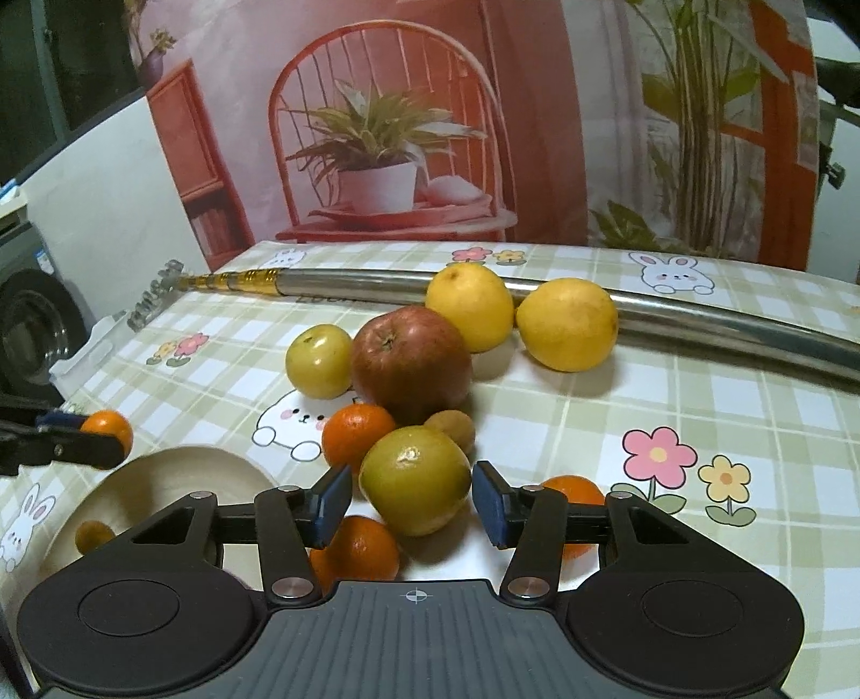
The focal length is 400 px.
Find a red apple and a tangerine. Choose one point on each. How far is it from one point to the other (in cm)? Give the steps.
Red apple: at (410, 355), depth ≈ 19.6 cm
Tangerine: at (356, 426), depth ≈ 18.9 cm
Difference across the image ≈ 4.2 cm
Depth difference = 19.6 - 18.9 = 0.7 cm
Distance = √(difference across the image² + depth difference²) = √(4.2² + 0.7²) = 4.3 cm
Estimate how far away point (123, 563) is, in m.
0.051
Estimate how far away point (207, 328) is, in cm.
39.5
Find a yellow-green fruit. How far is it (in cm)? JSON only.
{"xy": [568, 319], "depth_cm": 20.7}
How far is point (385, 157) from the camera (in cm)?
58.3
